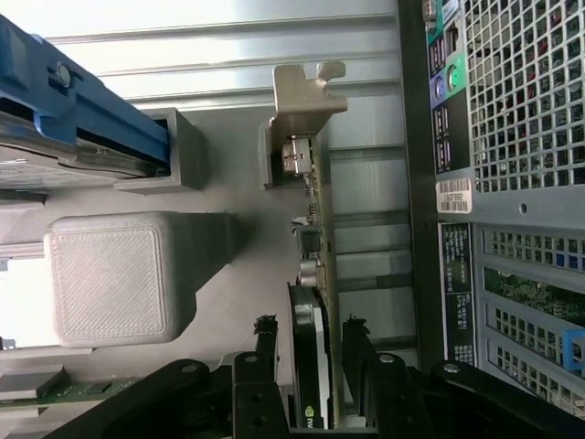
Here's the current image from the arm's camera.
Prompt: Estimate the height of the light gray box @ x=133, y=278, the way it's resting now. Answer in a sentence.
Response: In this pose, the height of the light gray box @ x=133, y=278 is 143 millimeters.

